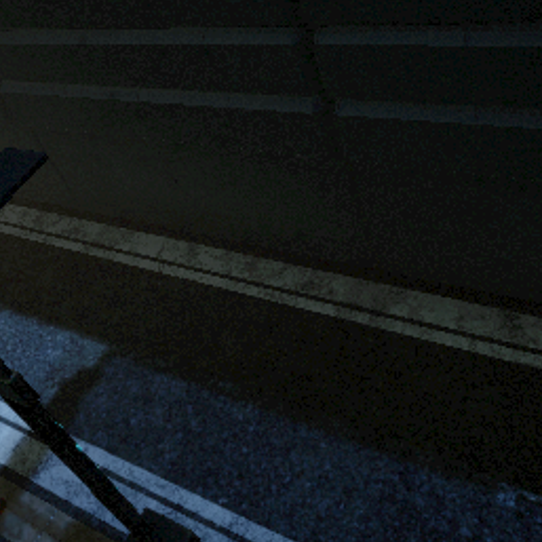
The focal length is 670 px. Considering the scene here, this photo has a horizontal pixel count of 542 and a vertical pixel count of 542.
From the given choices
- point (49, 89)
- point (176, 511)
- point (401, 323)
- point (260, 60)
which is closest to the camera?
point (260, 60)

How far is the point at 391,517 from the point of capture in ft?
25.1

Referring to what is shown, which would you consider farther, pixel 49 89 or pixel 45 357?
pixel 45 357

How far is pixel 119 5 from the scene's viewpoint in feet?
24.9

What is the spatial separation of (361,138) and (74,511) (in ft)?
18.8

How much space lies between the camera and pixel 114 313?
10733mm

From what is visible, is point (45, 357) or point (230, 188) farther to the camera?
point (45, 357)

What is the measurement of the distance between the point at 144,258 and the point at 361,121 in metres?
5.33

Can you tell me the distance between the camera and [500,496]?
7.48 m

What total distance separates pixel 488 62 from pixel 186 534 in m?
4.69

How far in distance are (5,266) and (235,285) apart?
4757 mm

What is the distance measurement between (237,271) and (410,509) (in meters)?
4.31

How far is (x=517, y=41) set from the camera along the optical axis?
577 centimetres

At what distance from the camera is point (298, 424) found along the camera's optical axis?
8612 mm

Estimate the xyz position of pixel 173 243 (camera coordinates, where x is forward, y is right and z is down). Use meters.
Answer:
(11.41, -1.66, -0.52)

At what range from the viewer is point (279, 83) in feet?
24.3

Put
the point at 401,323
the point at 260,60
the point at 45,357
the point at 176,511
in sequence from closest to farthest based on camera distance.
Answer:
the point at 260,60 < the point at 176,511 < the point at 401,323 < the point at 45,357

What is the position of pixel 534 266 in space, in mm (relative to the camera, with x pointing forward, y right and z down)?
(8209, 3076, -109)

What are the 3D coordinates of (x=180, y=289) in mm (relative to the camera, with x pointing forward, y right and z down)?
(10661, -1440, 239)

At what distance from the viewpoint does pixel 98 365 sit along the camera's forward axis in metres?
10.1

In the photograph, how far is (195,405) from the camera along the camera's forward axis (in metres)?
9.20

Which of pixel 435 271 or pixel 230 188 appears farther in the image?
pixel 230 188

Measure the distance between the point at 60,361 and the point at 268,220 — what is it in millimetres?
3818
